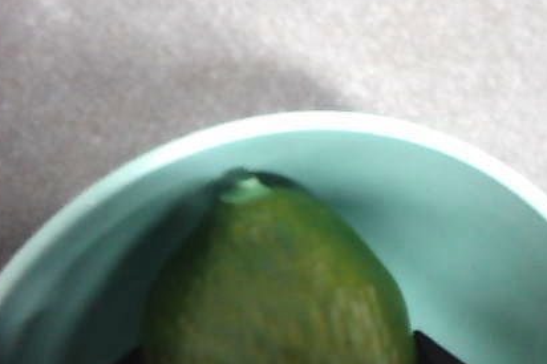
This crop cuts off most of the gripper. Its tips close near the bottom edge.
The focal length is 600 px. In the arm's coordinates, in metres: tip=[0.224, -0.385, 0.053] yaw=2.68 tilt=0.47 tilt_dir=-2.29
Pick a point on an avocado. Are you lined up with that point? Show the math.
Avocado: pixel (280, 346)
Going straight down, the gripper lands at: (292, 351)
Offset right in the image ≈ -0.006 m
Offset up in the image ≈ 0.006 m
Image right, in the arm's axes = (cos(yaw), sin(yaw)) = (cos(2.68), sin(2.68)) = (-0.895, 0.445)
Image up, in the arm's axes = (-sin(yaw), cos(yaw)) = (-0.445, -0.895)
Move = offset right × image right + offset up × image up = -0.006 × (-0.895, 0.445) + 0.006 × (-0.445, -0.895) = (0.003, -0.008) m
Target = tip + move = (0.224, -0.385) + (0.003, -0.008) = (0.227, -0.393) m
Length of the move = √(0.003² + (-0.008)²) = 0.009 m
Lined up (within 0.02 m)? 0.009 < 0.02, so yes
